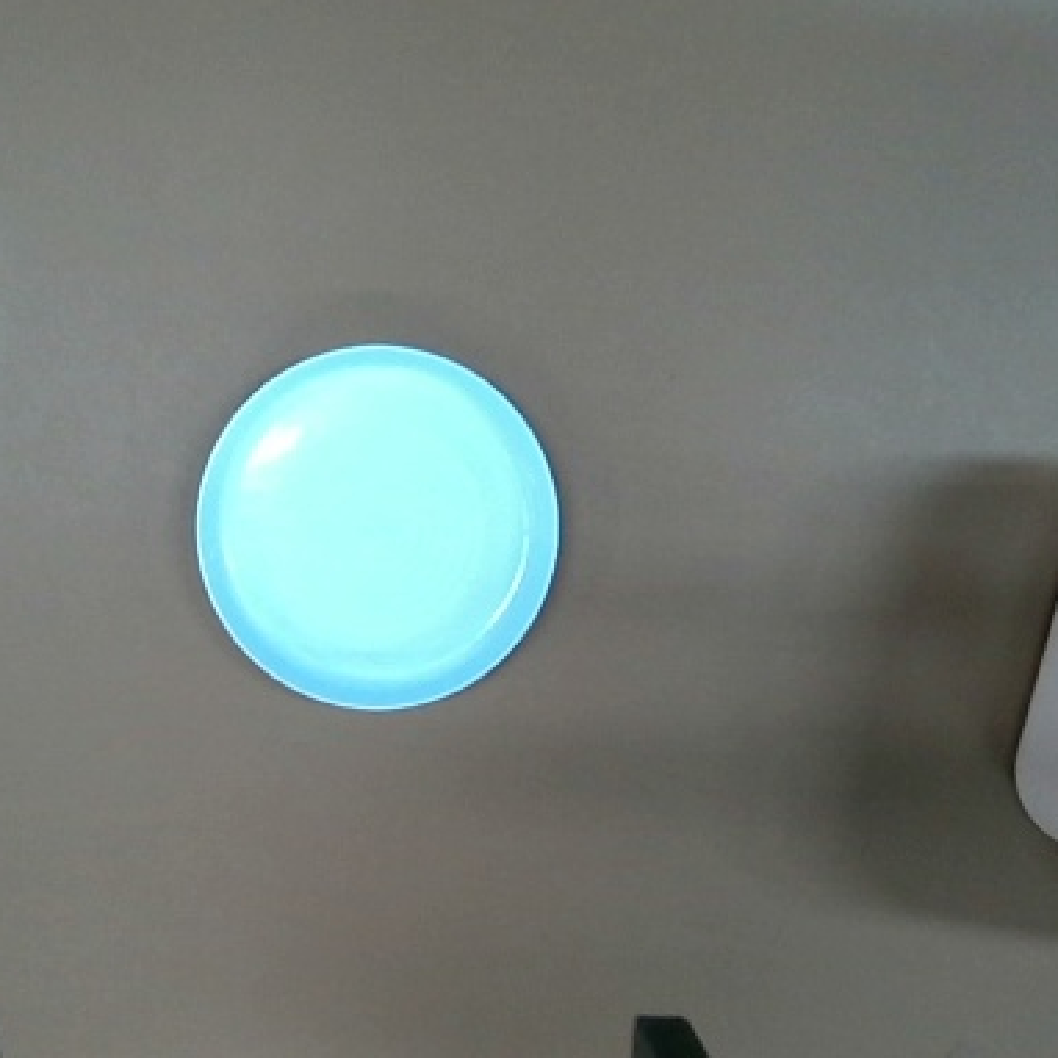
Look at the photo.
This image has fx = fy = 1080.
From where the picture was taken, the light blue plate is about five hundred sixty-four millimetres away.
To fit around the light blue plate, the fingers should spread one hundred eighty-six millimetres.
